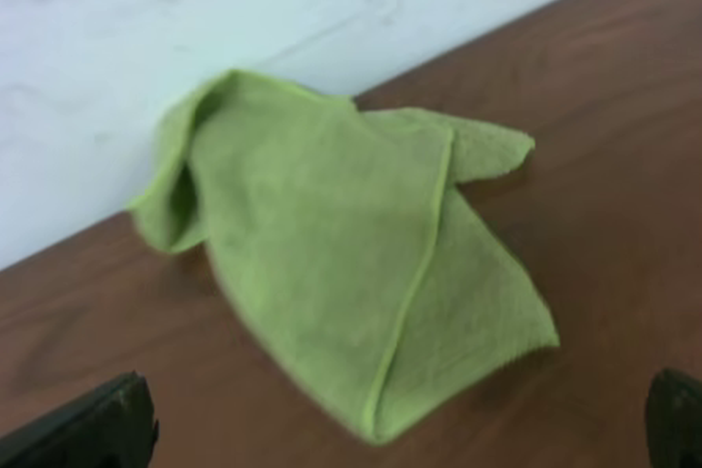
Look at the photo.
Prompt: Left/right offset of the green cloth located at (387, 303) with respect to the end effector?
Response: From here, 0.3cm to the left.

Prompt: Would moving the gripper 20cm in its pointing direction leave it still before the green cloth located at (387, 303)?
Response: No

